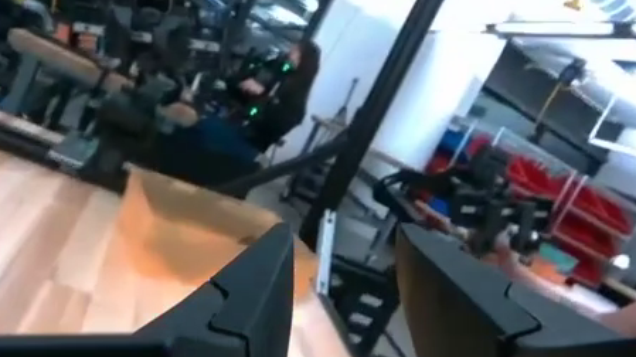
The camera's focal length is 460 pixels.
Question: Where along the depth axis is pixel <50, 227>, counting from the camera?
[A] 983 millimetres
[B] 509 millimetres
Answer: [B]

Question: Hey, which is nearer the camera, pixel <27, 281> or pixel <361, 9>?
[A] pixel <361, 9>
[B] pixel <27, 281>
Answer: [B]

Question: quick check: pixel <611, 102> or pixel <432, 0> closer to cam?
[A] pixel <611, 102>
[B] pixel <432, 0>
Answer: [B]

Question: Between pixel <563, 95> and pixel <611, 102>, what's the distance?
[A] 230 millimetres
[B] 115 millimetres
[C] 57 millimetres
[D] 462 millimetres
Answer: [D]

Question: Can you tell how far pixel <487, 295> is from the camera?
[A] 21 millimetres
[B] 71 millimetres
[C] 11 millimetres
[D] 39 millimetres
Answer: [B]

